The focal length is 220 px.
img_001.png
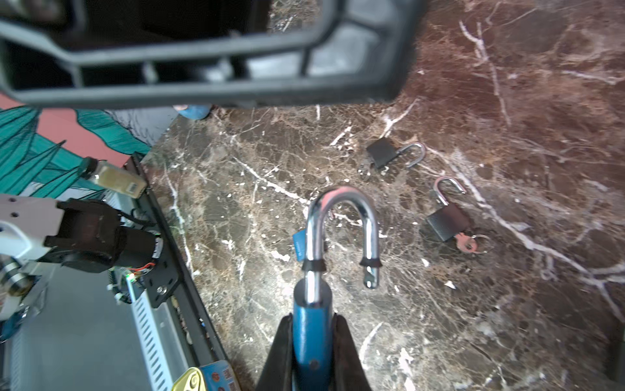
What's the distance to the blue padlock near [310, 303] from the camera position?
7.0 cm.
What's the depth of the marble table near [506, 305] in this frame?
19.7 cm.
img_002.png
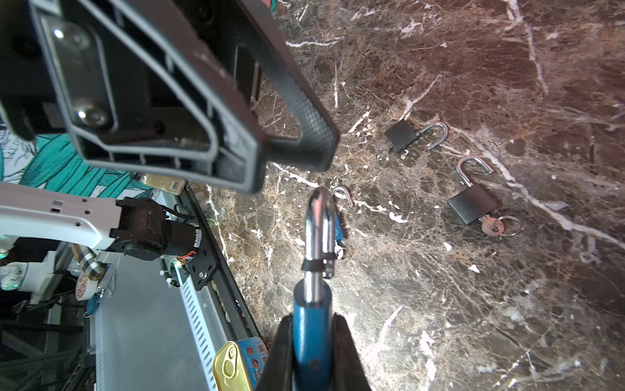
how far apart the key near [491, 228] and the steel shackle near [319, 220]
21.6 cm.
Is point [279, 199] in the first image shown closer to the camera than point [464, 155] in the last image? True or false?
False.
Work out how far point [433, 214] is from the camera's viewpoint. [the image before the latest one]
23.3 cm.
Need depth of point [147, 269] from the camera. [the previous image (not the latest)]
39.1 cm.
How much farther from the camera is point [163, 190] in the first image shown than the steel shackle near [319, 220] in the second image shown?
40.2 cm.
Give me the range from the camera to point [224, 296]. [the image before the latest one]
32.6 cm.
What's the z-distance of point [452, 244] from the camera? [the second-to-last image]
22.9 cm.
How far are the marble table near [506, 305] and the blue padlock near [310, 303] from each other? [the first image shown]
22.6 cm.
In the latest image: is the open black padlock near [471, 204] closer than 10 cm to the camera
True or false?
False.
